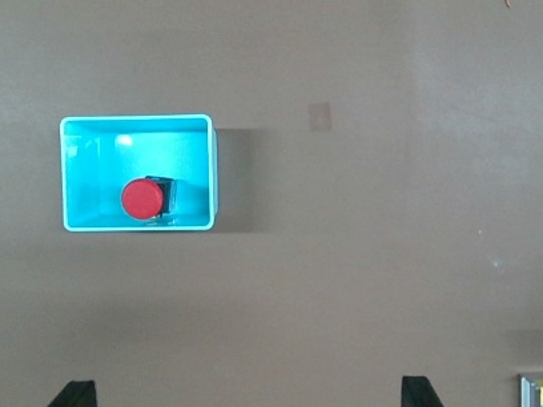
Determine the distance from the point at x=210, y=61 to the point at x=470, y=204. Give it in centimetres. Roughly 31.1 centimetres.
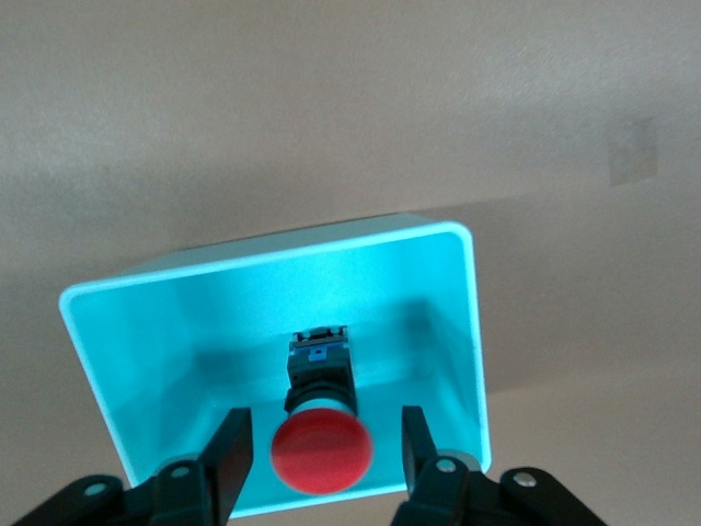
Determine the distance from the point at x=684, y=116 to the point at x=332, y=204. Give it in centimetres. Roughly 17.2 centimetres.
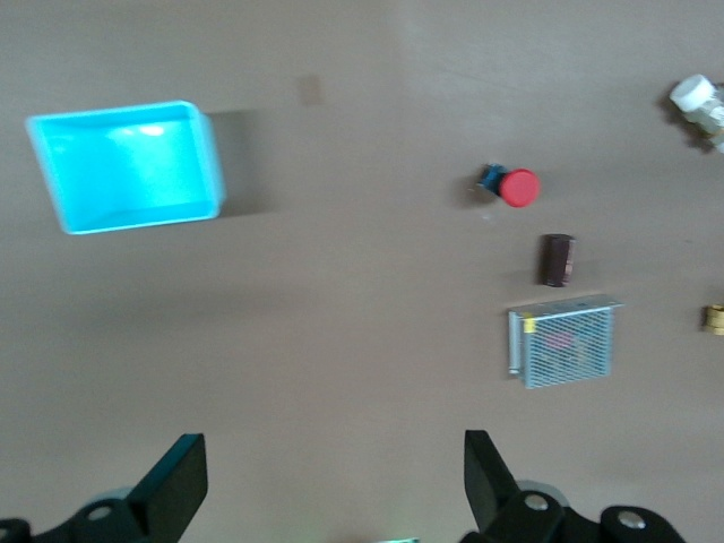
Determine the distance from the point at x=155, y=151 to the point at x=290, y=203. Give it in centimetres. Roughly 15.0 centimetres.
